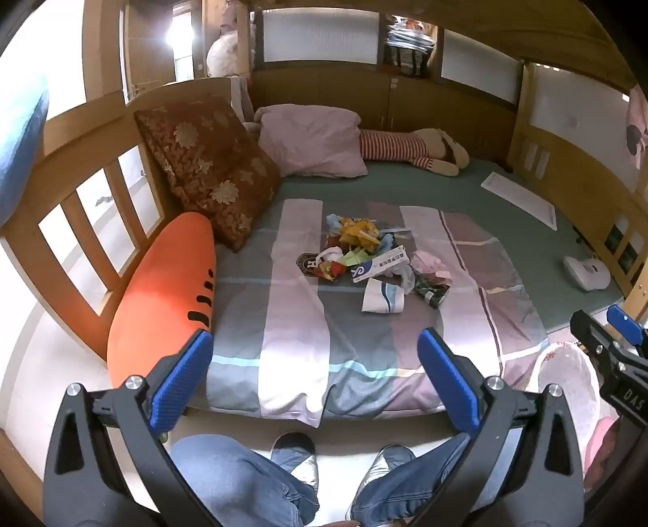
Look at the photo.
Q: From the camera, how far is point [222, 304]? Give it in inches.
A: 20.4 inches or so.
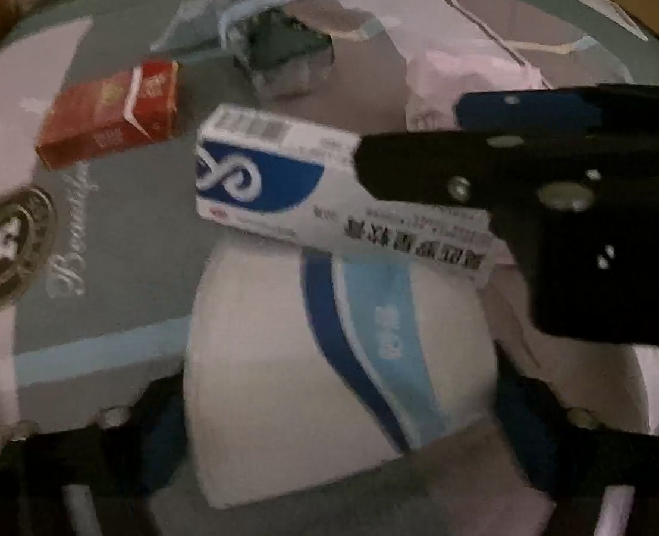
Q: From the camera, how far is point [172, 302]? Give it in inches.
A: 5.6 inches or so.
